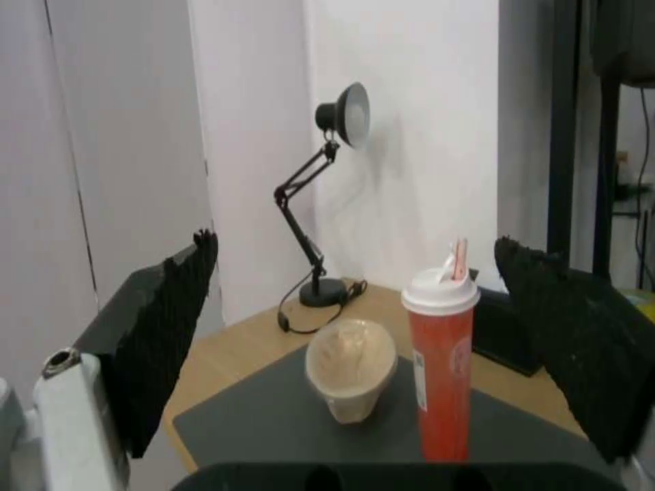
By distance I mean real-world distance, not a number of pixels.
the point at 501,101 to the point at 534,304 straight line: 78.1 cm
the point at 248,35 to the point at 584,234 straight line: 128.7 cm
the point at 518,429 to the point at 228,260 straight line: 106.8 cm
range to the point at 462,325: 38.0 cm
the point at 518,429 camera depth: 47.8 cm
